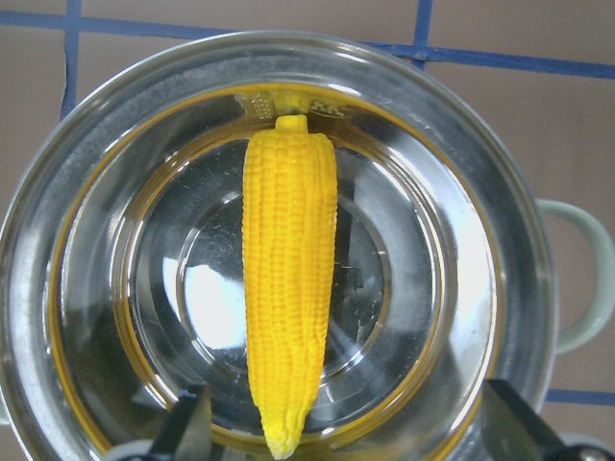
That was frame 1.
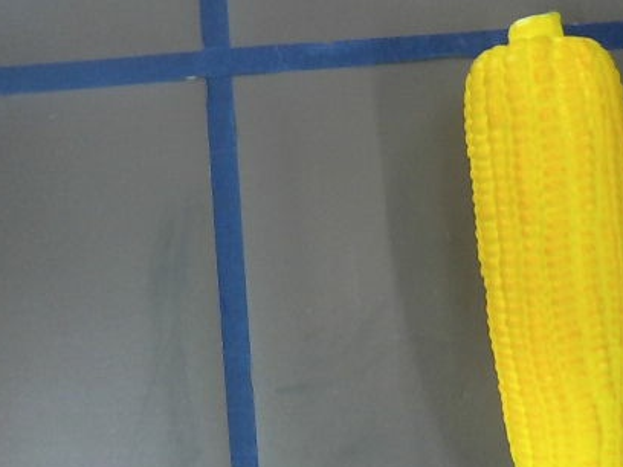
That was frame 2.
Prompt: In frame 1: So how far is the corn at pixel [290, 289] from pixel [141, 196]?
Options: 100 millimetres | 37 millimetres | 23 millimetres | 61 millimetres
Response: 100 millimetres

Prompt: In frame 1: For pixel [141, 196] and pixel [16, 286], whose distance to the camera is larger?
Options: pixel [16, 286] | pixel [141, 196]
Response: pixel [141, 196]

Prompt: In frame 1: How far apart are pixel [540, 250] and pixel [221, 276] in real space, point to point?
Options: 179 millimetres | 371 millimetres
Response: 179 millimetres

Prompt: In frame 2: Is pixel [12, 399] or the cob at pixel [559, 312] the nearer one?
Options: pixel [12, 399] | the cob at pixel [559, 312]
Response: the cob at pixel [559, 312]

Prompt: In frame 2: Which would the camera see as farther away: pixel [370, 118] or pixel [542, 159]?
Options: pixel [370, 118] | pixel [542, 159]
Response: pixel [370, 118]

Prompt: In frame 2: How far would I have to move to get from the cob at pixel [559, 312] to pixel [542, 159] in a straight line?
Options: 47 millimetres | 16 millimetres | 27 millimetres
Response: 47 millimetres

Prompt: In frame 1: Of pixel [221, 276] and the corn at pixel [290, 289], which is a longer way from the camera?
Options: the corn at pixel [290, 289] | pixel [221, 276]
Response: pixel [221, 276]

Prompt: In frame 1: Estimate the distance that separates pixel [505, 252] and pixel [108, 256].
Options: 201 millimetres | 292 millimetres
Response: 201 millimetres

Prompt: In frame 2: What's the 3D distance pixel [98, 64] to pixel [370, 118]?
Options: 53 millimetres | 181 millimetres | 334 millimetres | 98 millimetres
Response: 98 millimetres

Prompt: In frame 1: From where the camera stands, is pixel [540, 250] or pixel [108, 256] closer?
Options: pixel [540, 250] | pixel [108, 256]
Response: pixel [540, 250]

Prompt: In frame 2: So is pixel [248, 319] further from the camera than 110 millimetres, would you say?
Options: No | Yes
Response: Yes

